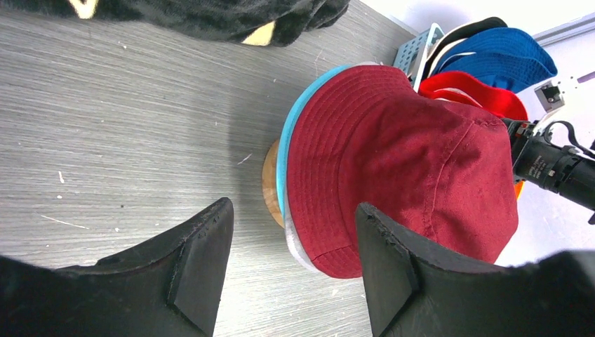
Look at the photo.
Input: How far must the jaws travel forward to reach the level of the maroon hat at [405, 152]?
Output: Approximately 7.6 cm.
Input: am i left of the maroon hat at [405, 152]
(yes/no)
Output: Yes.
